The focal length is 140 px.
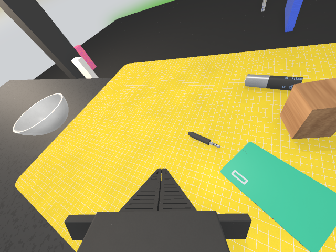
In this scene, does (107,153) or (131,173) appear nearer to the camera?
(131,173)

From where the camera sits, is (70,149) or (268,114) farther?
(70,149)

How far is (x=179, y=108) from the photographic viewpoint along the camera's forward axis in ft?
0.785

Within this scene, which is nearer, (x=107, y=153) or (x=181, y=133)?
(x=181, y=133)

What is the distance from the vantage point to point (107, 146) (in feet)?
0.773

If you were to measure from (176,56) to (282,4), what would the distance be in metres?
1.423

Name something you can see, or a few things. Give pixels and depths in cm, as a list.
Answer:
- plug [203,139]: 17.8 cm
- card [284,194]: 12.5 cm
- block [311,110]: 11.9 cm
- bowl [41,113]: 34.9 cm
- battery [272,81]: 19.1 cm

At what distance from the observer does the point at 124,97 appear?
31.5 centimetres

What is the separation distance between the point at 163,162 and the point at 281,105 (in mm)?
175

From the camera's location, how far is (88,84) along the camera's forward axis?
43.3cm

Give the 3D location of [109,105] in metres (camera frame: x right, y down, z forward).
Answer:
(-0.137, -0.048, 0.317)

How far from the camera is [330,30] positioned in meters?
1.111

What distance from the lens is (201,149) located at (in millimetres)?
179

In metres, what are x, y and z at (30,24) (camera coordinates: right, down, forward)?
(-1.223, -0.897, 1.202)

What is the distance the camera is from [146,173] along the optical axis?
18.2cm

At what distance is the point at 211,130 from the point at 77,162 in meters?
0.231

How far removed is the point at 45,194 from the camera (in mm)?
214

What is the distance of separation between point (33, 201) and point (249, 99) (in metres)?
0.371
